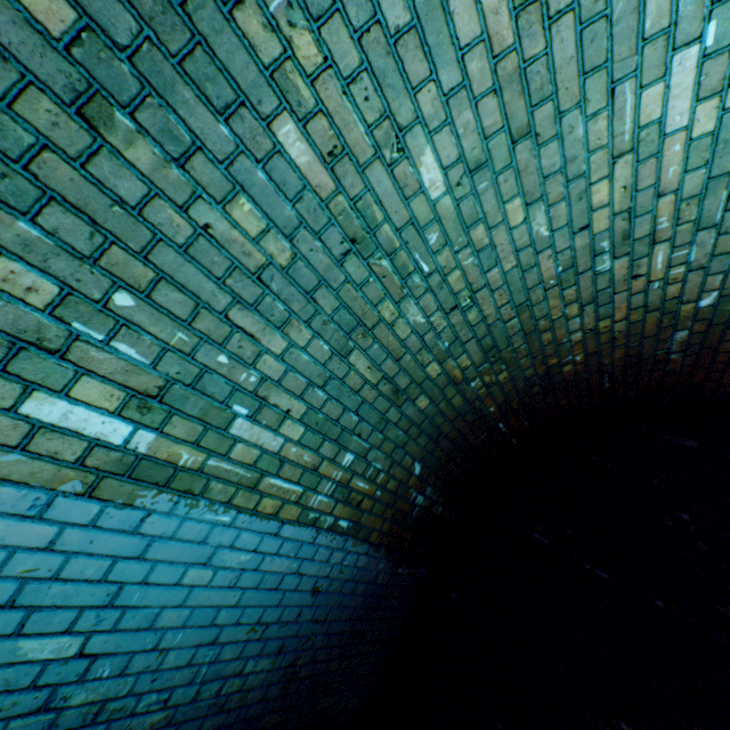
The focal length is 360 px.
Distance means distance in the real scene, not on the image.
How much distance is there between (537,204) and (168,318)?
164 centimetres

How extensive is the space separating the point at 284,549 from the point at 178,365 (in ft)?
3.95

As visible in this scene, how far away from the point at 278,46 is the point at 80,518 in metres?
1.58

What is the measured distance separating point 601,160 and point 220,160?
1544 millimetres

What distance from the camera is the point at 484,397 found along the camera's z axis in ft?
9.02

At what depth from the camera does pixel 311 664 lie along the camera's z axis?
2.42 metres

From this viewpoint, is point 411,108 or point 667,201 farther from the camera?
point 667,201

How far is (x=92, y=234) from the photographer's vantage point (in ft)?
3.32

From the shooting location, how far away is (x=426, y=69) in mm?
1201

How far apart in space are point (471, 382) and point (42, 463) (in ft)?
7.38

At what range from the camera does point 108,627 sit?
54.0 inches

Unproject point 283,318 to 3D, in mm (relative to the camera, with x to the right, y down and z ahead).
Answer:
(-334, -189, 1494)

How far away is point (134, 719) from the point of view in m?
1.54

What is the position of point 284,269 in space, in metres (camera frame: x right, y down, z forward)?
(-0.31, -0.37, 1.41)

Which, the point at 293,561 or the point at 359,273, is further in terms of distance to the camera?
the point at 293,561

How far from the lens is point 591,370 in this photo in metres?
2.93

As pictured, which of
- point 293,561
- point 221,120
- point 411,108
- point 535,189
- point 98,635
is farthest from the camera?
point 293,561

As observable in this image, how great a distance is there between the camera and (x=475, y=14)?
1.13 metres

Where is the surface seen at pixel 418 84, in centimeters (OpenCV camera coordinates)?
(18, -94, 123)

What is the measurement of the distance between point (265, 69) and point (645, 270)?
7.18 ft

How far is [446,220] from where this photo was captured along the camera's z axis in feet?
5.32

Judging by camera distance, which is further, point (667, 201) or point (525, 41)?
point (667, 201)

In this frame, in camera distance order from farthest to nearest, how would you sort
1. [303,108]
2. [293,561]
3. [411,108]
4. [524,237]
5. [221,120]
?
1. [293,561]
2. [524,237]
3. [411,108]
4. [303,108]
5. [221,120]
